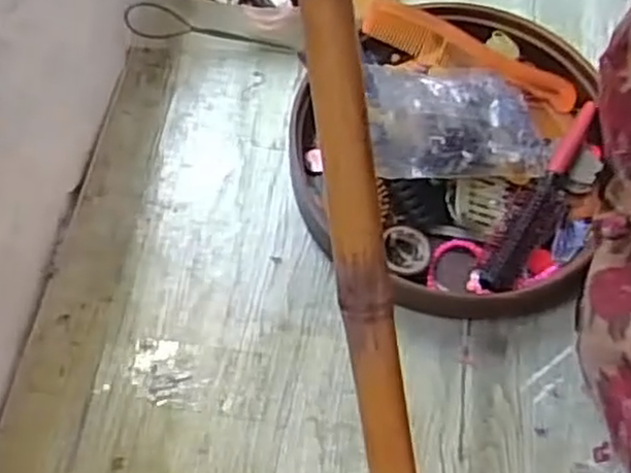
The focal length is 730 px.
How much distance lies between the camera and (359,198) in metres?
0.370

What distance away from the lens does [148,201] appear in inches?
26.51

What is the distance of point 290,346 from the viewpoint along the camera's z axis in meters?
0.617

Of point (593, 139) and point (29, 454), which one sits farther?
point (593, 139)

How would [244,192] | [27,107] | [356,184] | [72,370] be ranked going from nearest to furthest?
[356,184] < [27,107] < [72,370] < [244,192]

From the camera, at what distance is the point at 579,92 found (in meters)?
0.681

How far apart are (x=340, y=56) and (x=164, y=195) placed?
0.363 m

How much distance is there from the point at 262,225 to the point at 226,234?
0.034 meters

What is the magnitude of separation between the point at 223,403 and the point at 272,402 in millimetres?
41

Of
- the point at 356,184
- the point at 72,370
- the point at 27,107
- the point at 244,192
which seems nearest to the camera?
the point at 356,184

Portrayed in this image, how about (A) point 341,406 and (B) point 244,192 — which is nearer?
(A) point 341,406

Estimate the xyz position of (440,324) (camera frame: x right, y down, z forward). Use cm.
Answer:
(10.6, 7.4, 62.2)

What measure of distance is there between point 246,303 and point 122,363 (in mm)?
116

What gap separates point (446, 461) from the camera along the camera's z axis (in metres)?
0.581

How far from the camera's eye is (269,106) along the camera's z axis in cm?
71.0

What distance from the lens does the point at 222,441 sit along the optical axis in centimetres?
58.9

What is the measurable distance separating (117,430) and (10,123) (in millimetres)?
255

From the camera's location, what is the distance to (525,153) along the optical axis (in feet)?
2.117

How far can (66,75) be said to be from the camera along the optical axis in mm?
602

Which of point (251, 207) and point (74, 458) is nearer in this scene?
point (74, 458)

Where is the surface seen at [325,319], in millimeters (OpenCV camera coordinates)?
(8, 71, 625)

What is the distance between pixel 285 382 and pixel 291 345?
3.1 cm

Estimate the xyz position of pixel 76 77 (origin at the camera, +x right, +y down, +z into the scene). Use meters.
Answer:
(-0.205, -0.136, 0.621)
